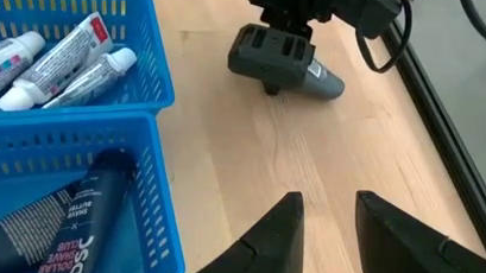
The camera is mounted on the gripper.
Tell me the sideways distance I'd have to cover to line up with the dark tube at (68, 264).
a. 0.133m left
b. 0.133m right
a
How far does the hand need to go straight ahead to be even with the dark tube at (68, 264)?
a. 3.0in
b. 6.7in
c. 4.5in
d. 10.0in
a
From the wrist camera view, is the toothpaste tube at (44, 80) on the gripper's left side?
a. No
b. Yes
b
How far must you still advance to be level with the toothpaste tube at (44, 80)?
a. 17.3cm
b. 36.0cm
a
